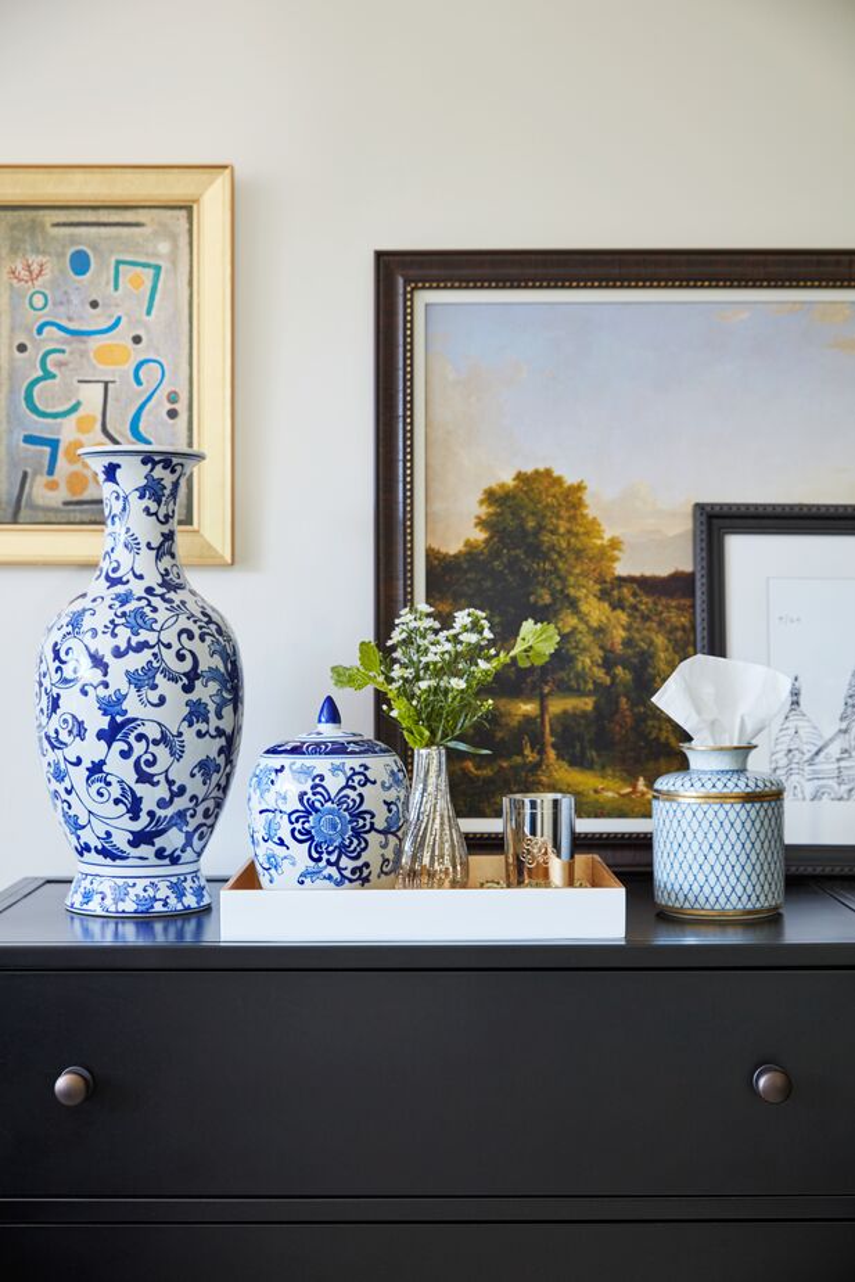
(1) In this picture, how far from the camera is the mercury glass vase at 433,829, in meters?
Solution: Somewhere near 1.72 metres.
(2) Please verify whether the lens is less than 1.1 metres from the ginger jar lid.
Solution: No.
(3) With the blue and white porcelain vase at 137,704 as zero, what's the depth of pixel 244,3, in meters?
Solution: It's 0.30 metres farther away.
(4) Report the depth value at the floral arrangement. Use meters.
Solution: It's 1.77 metres away.
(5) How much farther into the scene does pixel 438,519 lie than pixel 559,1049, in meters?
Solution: My estimate is 0.35 metres.
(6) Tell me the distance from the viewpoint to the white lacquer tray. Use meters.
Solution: Somewhere near 1.63 metres.
